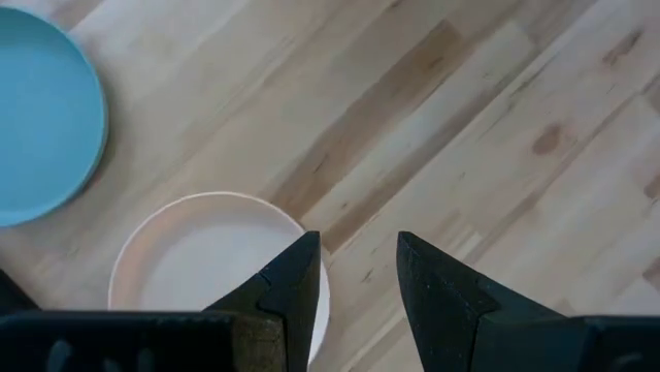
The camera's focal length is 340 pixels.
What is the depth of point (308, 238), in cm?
9.9
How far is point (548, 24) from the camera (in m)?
0.322
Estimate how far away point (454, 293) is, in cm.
6.7
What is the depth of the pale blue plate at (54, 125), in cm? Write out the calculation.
True size ≈ 15.7 cm
Opposite edges: (53, 26), (53, 209)
Size in the image = 209 − 26 = 183 px
Depth = focal length × true size / size in the image = 340 × 15.7 / 183 = 29.2 cm
